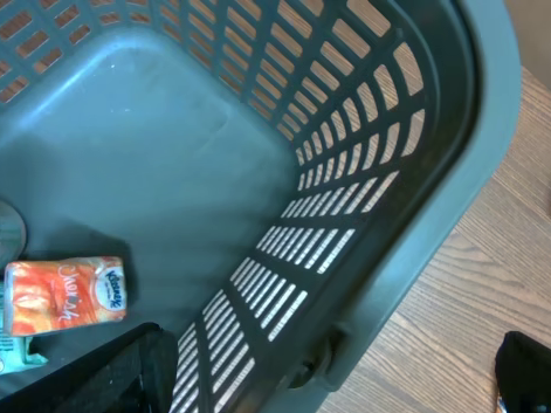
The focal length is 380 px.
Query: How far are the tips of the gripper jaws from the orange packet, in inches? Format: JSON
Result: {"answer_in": 10.8}
